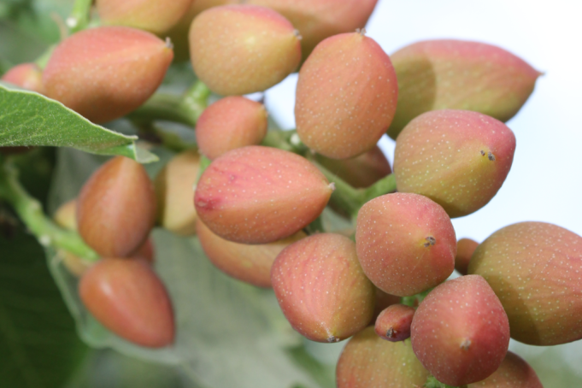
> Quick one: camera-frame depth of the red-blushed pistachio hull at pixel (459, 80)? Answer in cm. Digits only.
16
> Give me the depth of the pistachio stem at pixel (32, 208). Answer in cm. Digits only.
18
